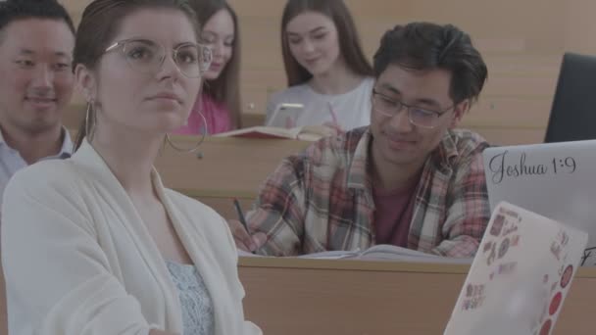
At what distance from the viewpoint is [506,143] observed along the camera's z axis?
11.3ft

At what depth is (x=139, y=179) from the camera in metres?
1.33

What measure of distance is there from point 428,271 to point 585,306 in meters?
0.26

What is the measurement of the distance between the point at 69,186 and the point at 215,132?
7.45 ft

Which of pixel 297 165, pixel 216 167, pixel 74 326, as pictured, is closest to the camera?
pixel 74 326

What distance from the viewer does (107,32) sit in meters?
1.31

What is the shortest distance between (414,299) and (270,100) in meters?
1.98

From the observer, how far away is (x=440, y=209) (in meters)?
2.08

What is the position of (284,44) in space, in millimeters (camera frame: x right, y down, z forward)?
(-46, -423, 3598)

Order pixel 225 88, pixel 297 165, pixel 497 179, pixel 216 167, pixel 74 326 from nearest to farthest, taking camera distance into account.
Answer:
pixel 74 326 → pixel 497 179 → pixel 297 165 → pixel 216 167 → pixel 225 88

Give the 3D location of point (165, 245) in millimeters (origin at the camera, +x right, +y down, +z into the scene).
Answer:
(-168, 99, 1324)

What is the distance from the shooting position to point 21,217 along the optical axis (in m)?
1.17

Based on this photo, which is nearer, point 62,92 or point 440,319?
point 440,319

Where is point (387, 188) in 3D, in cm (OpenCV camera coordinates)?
(18, 4, 214)

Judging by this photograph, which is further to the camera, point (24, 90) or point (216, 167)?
point (216, 167)

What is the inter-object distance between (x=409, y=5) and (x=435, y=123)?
4.50 meters

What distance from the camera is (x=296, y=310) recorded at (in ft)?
5.67

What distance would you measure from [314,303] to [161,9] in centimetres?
63

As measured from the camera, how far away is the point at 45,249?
115 cm

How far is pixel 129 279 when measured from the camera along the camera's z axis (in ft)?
3.97

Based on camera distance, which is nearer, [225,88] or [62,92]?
[62,92]

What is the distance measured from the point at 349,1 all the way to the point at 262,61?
4.48ft

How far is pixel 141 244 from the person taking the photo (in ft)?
4.09
